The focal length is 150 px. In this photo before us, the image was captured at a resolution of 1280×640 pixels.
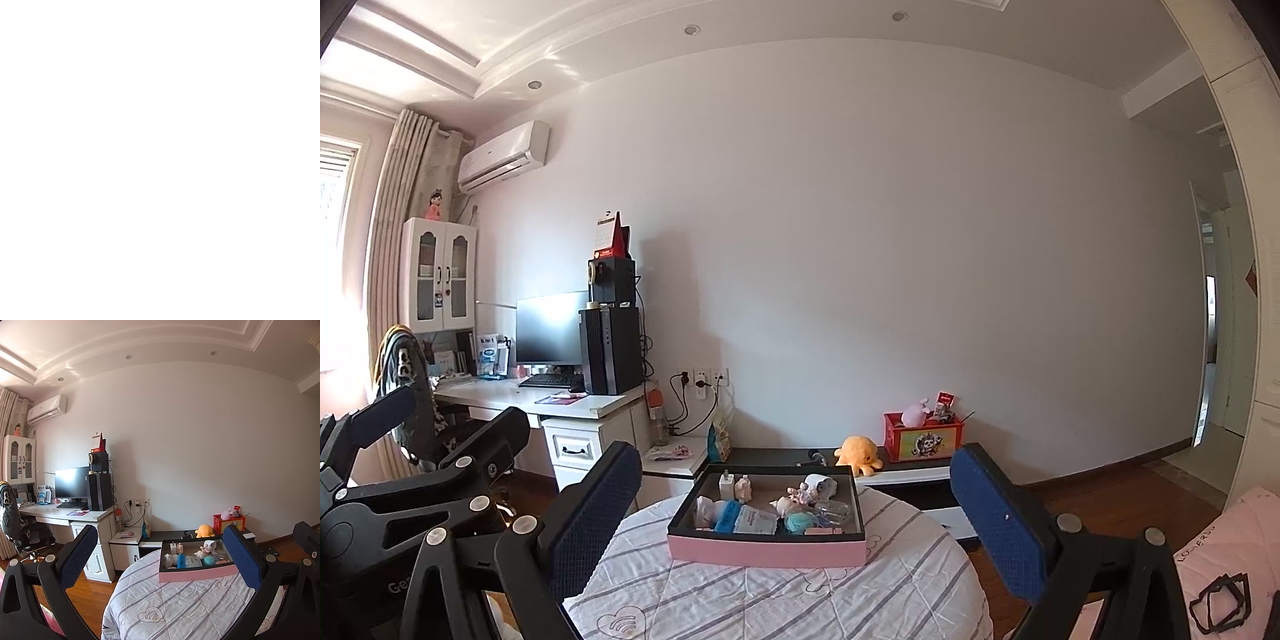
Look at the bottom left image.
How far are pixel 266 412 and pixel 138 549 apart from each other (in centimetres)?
236.3

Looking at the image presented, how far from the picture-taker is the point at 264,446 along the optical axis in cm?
161.1

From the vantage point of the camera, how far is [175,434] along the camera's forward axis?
5.519ft

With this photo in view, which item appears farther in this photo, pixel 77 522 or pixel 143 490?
pixel 143 490

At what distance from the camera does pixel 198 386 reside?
164.8 centimetres

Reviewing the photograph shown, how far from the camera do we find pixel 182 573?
42.4 cm

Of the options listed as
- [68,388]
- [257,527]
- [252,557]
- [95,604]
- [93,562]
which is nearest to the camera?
[252,557]

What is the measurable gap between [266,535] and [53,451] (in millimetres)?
3285

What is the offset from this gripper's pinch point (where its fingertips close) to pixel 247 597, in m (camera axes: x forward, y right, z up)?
(0.154, 0.256, -0.302)

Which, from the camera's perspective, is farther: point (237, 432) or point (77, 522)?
point (237, 432)

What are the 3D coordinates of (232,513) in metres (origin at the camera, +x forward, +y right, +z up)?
(1.476, 0.775, -0.359)

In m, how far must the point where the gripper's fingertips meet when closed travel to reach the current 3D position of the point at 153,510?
1.607

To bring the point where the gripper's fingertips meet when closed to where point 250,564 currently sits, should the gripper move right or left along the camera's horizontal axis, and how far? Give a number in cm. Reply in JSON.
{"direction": "right", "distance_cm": 5.5}

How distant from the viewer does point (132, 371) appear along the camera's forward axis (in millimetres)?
1691

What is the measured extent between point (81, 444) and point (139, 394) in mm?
995

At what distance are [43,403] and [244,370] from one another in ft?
10.252

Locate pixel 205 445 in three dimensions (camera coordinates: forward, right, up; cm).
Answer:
(166.3, 53.1, 39.9)

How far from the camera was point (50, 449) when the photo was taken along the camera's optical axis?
5.925 ft

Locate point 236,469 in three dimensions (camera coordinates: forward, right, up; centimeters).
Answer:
(164.3, 90.6, 13.5)

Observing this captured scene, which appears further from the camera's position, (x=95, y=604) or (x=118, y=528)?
(x=118, y=528)

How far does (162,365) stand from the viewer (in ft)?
5.454

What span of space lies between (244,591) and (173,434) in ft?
5.309

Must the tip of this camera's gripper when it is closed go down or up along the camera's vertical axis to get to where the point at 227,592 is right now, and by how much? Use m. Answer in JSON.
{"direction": "down", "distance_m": 0.303}

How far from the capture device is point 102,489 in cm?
140.7

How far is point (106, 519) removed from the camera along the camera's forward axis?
4.534 feet

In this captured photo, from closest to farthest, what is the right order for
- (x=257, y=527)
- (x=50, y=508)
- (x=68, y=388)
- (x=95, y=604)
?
(x=95, y=604) → (x=50, y=508) → (x=257, y=527) → (x=68, y=388)

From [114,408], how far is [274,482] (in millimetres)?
2314
